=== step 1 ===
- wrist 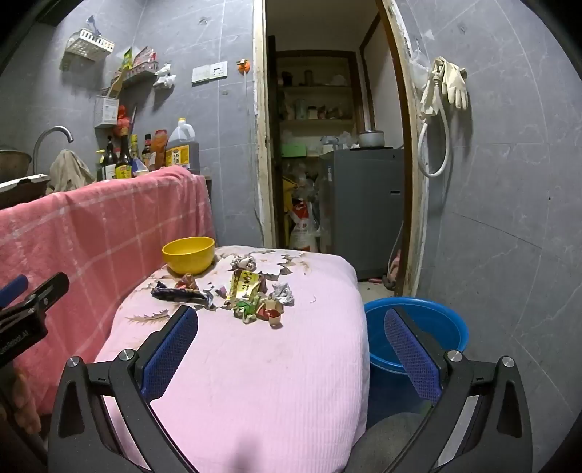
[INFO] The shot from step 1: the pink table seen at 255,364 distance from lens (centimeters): 24.3
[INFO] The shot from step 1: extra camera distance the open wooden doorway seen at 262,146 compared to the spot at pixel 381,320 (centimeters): 35.2
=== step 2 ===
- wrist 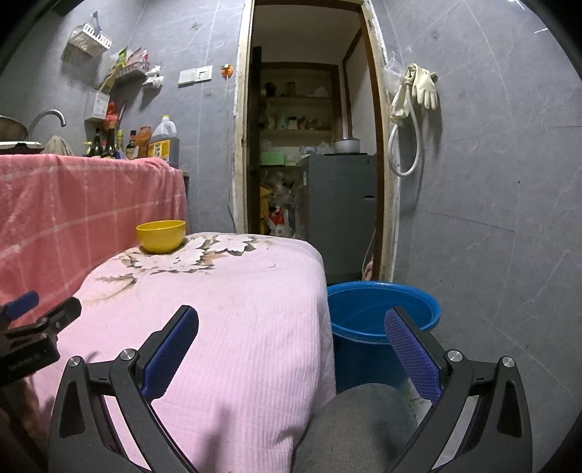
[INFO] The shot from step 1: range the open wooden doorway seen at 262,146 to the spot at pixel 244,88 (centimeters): 28.6
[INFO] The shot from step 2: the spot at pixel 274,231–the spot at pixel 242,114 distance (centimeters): 111.0
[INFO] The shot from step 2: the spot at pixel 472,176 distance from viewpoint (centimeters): 55.0
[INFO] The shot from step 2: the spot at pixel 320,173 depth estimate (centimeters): 127.4
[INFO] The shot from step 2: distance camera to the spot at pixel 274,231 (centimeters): 186.4
